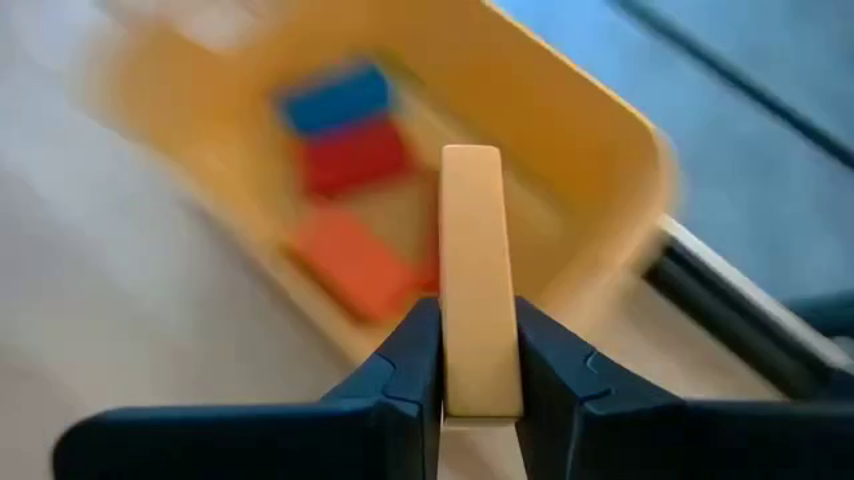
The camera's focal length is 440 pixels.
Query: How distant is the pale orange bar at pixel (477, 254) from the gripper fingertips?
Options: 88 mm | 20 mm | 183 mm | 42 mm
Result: 20 mm
